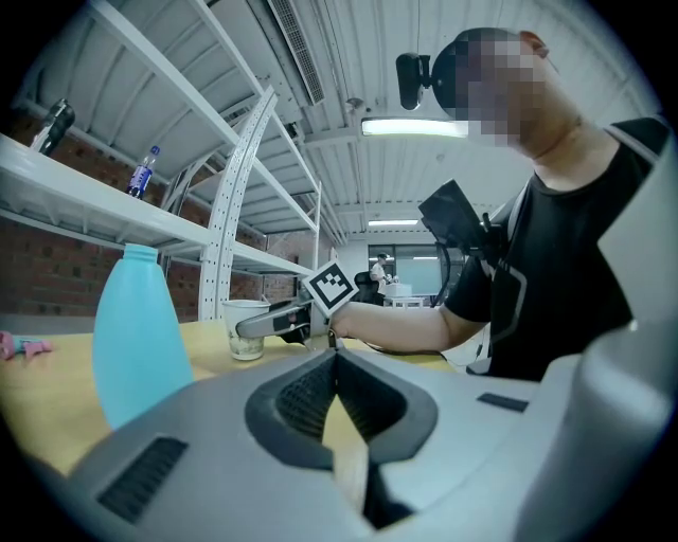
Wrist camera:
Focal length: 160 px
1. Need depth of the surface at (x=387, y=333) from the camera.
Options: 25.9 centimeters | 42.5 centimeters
25.9 centimeters
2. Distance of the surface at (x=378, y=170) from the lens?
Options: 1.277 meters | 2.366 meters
2.366 meters
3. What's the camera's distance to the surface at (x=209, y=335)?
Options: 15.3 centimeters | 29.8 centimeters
29.8 centimeters
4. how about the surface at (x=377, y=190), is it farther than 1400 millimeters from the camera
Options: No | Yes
Yes
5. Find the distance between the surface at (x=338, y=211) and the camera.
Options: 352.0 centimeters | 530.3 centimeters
352.0 centimeters
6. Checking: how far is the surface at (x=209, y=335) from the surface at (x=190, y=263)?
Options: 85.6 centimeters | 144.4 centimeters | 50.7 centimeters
85.6 centimeters
